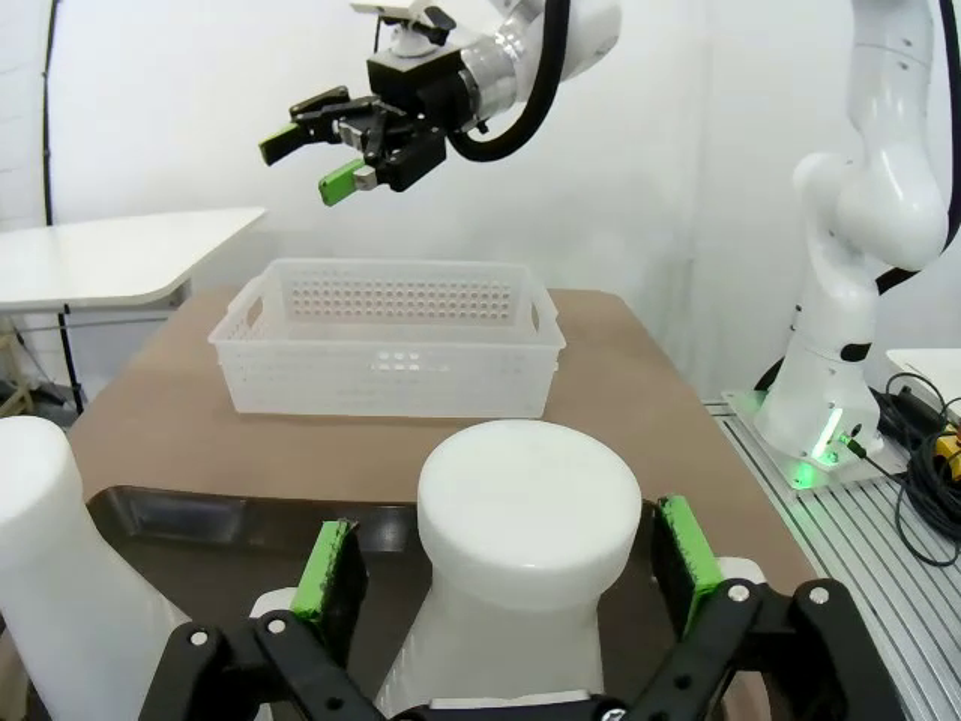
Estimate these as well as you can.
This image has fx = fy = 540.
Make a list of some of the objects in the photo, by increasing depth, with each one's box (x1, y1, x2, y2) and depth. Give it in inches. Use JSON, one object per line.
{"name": "white plastic bottle", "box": [0, 418, 186, 721], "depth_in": 4.6}
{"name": "black tray", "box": [89, 487, 674, 700], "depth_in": 11.6}
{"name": "white plastic basket", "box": [209, 260, 565, 418], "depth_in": 22.1}
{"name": "white table", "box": [0, 207, 264, 312], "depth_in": 30.8}
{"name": "white table", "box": [887, 348, 961, 404], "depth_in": 33.3}

